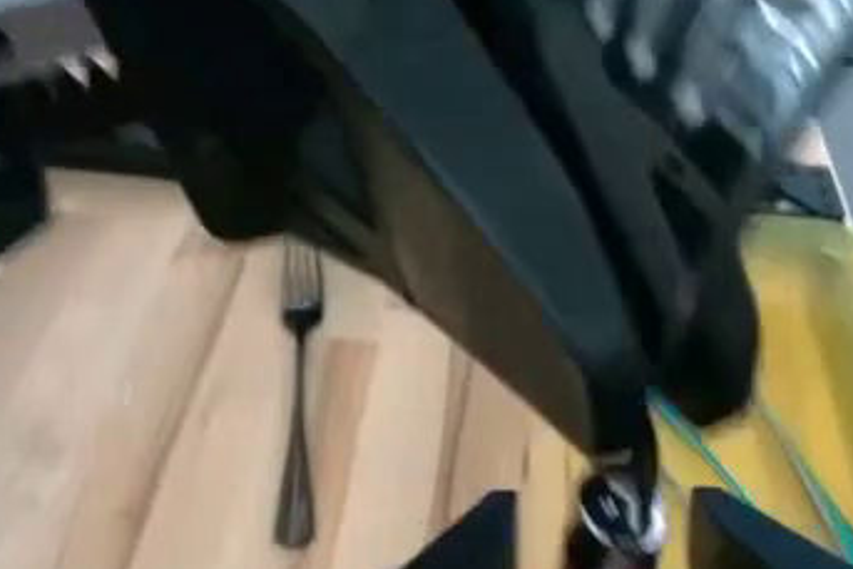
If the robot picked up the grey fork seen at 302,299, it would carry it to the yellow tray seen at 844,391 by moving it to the right in the frame.
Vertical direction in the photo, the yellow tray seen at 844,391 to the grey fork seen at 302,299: up.
